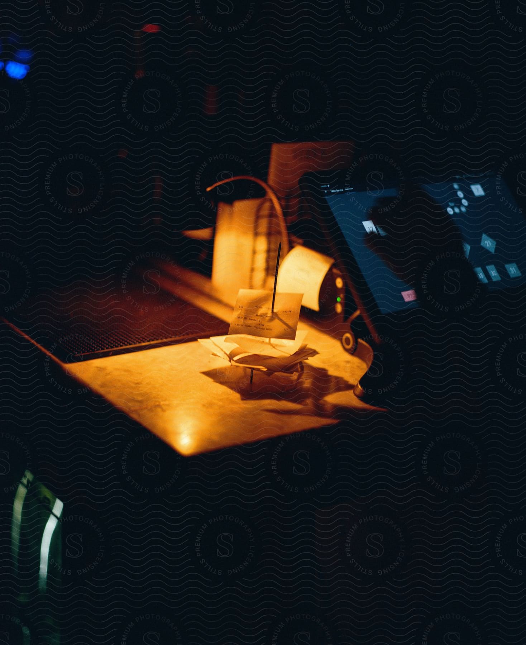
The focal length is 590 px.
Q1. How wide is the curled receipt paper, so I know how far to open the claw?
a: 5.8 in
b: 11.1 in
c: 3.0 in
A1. c: 3.0 in

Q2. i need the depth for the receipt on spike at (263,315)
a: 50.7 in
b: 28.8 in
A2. b: 28.8 in

